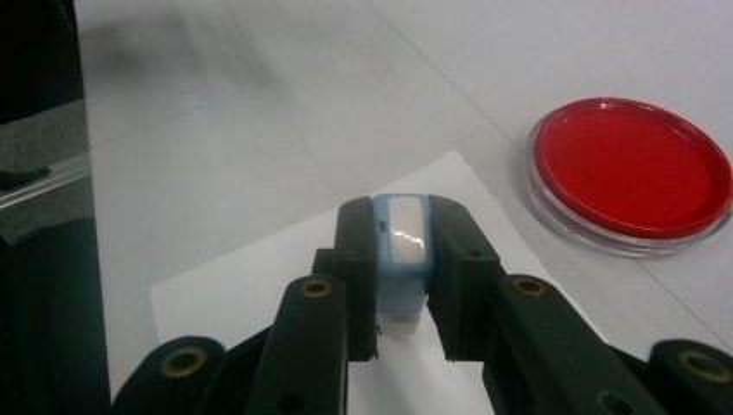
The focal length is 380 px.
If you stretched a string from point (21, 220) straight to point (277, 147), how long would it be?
approximately 1234 mm

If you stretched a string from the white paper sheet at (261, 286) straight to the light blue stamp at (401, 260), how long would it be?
approximately 93 mm

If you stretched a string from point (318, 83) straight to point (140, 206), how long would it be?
approximately 118 mm

